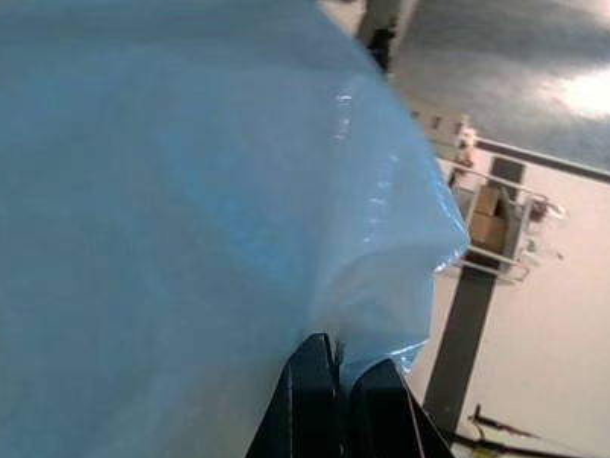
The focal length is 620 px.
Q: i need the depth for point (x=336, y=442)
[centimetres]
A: roughly 7.5 centimetres
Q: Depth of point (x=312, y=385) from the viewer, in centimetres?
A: roughly 8.4 centimetres
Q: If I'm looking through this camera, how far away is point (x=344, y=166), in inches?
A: roughly 4.6 inches
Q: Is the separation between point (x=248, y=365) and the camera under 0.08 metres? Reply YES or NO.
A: NO
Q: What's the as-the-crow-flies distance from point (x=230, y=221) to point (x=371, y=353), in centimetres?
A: roughly 4.1 centimetres
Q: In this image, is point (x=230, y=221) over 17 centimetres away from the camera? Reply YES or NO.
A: NO
